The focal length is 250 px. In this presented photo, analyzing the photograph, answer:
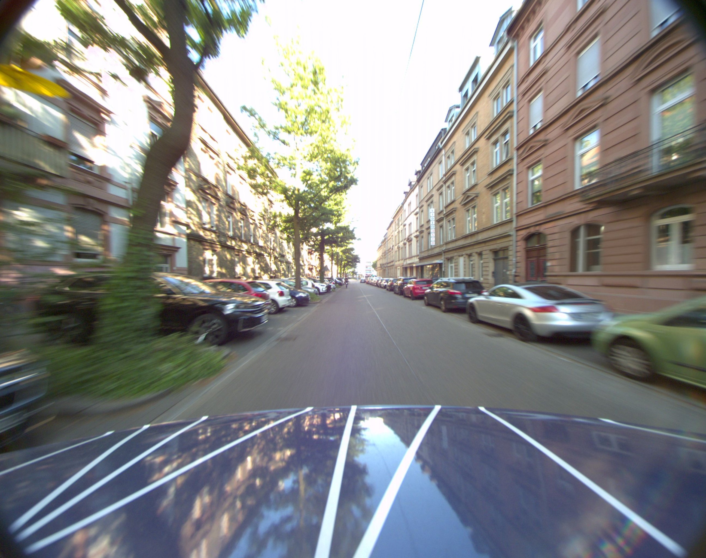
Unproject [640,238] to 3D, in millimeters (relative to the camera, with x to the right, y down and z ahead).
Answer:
(9347, -1417, 8096)

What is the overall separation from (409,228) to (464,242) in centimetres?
2137

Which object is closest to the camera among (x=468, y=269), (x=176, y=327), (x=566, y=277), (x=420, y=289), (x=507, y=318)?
(x=176, y=327)

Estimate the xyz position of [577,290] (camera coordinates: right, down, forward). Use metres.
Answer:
(9.35, 0.38, 10.40)

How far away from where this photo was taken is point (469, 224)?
815 inches

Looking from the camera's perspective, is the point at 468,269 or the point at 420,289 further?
the point at 468,269

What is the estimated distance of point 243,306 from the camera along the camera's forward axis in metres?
6.03

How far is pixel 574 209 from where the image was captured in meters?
10.5

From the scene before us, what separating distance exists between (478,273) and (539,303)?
14.2 meters

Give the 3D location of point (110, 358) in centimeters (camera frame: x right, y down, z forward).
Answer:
(-360, 112, 365)

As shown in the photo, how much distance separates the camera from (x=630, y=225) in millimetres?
8375

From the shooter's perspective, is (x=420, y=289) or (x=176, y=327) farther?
(x=420, y=289)

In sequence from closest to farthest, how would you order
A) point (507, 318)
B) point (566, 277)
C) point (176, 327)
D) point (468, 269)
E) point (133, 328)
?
point (133, 328) < point (176, 327) < point (507, 318) < point (566, 277) < point (468, 269)

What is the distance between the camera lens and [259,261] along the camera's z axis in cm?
2769

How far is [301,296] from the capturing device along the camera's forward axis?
1346 centimetres

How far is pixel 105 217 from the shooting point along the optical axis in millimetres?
10589

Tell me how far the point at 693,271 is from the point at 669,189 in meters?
2.39

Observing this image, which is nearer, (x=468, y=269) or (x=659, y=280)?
(x=659, y=280)

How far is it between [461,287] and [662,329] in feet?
22.9

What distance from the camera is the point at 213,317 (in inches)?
212

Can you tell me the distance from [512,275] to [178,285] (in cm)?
1589

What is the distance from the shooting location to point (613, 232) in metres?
8.95

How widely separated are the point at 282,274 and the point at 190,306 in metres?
31.6
